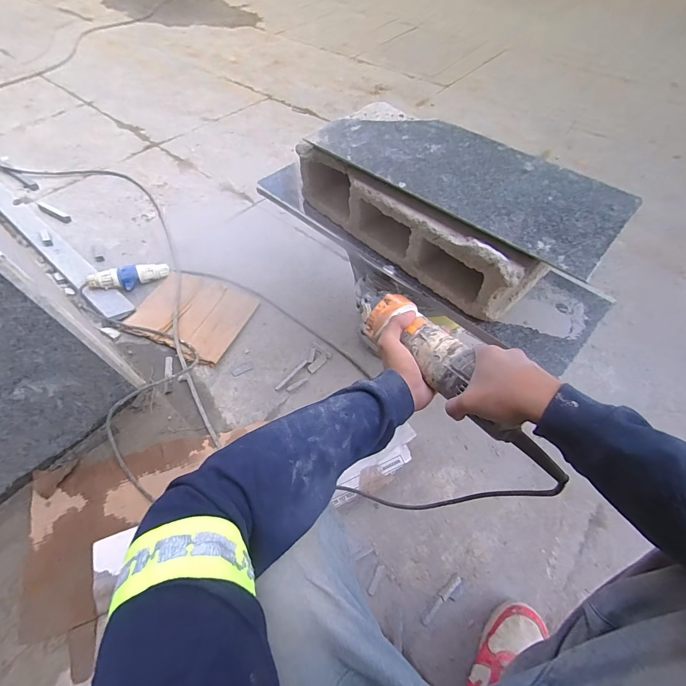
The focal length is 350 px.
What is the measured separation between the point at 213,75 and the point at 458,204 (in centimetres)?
202.1

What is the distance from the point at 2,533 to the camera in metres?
0.629

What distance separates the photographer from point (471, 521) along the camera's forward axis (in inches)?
24.46

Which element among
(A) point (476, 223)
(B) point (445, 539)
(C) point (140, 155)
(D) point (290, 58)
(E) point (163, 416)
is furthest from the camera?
(D) point (290, 58)

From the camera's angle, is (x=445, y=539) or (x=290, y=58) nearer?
(x=445, y=539)

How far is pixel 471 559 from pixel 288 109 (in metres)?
1.794

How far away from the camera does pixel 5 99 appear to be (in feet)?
5.411

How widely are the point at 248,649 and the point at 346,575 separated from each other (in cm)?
16.7

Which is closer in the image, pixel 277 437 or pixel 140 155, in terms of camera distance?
pixel 277 437

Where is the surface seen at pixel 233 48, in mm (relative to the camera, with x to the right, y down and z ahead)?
(-631, -1692, 2008)

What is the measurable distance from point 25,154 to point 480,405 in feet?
6.238

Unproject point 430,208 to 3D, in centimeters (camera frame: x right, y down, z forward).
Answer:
(11.0, -16.9, 43.9)

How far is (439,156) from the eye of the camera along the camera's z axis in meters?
0.483

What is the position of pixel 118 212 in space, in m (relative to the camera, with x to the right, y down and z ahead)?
(-0.749, -0.438, 1.168)

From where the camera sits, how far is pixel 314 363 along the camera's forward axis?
0.823 meters

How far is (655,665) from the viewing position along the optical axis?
0.266 metres

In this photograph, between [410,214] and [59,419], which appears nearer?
[410,214]

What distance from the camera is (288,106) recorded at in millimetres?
1597

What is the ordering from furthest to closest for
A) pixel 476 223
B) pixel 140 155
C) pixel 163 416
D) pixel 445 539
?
pixel 140 155 > pixel 163 416 > pixel 445 539 > pixel 476 223

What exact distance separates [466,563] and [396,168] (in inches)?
25.51

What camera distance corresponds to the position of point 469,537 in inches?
24.32

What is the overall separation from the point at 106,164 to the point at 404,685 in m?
1.737

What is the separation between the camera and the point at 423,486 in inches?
26.94
